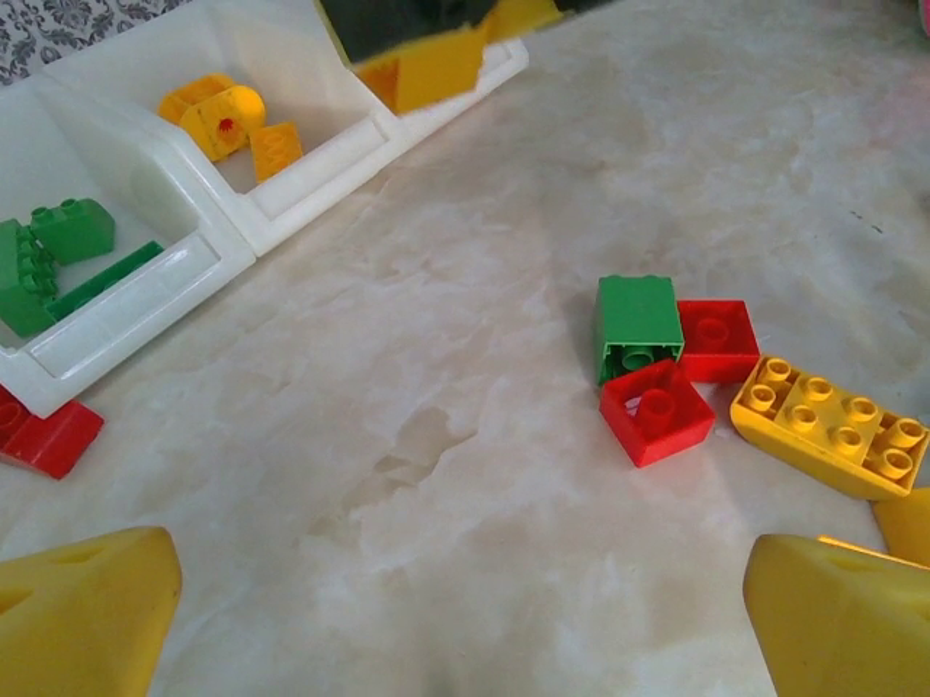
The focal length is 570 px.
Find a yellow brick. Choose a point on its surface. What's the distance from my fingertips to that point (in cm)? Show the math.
Where the fingertips would meet: at (460, 561), depth ≈ 9.4 cm
Yellow brick: at (829, 421), depth ≈ 21.6 cm
Forward = object depth − fingertip depth = 21.6 − 9.4 = 12.2 cm
Right of the fingertips ≈ 14.2 cm
Down from the fingertips ≈ -0.8 cm
Distance = √(forward² + right² + down²) = √(12.2² + 14.2² + (-0.8)²) = 18.7 cm
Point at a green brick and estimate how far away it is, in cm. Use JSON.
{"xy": [637, 325], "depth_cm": 23.7}
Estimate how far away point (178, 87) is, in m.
0.386
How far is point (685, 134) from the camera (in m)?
0.372
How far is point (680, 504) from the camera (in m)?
0.221
